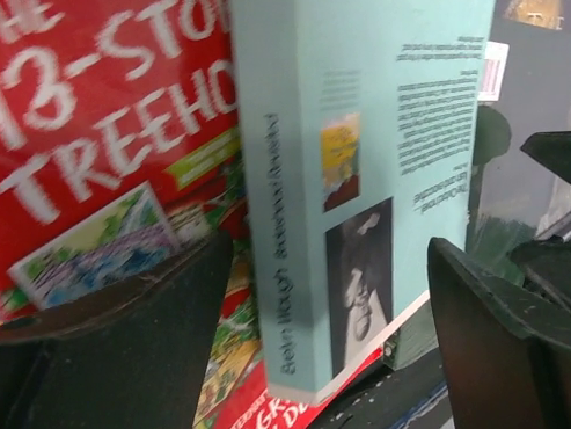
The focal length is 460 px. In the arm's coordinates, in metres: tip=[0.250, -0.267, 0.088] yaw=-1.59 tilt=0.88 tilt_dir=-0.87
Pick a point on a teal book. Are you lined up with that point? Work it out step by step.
Teal book: at (358, 84)
Spot straight below the gripper: (326, 244)
Error right in the image ≈ 0.018 m
Error up in the image ≈ 0.050 m
Image right, in the arm's axes = (cos(yaw), sin(yaw)) = (cos(-1.59), sin(-1.59)) = (-0.019, -1.000)
Image up, in the arm's axes = (-sin(yaw), cos(yaw)) = (1.000, -0.019)
Move = error right · image right + error up · image up = 0.018 · (-0.019, -1.000) + 0.050 · (1.000, -0.019) = (0.050, -0.019) m
Target = tip + move = (0.250, -0.267) + (0.050, -0.019) = (0.300, -0.286) m
Length of the move = √(0.050² + (-0.019)²) = 0.053 m
Lined up (within 0.02 m)? 0.053 ≥ 0.02, so no
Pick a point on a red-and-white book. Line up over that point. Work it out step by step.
Red-and-white book: at (92, 107)
Spot straight below the gripper: (326, 244)
Error right in the image ≈ -0.058 m
Error up in the image ≈ 0.049 m
Image right, in the arm's axes = (cos(yaw), sin(yaw)) = (cos(-1.59), sin(-1.59)) = (-0.019, -1.000)
Image up, in the arm's axes = (-sin(yaw), cos(yaw)) = (1.000, -0.019)
Move = error right · image right + error up · image up = -0.058 · (-0.019, -1.000) + 0.049 · (1.000, -0.019) = (0.050, 0.057) m
Target = tip + move = (0.250, -0.267) + (0.050, 0.057) = (0.300, -0.210) m
Length of the move = √(0.050² + 0.057²) = 0.076 m
Lined up already (within 0.02 m)? 0.076 ≥ 0.02, so no
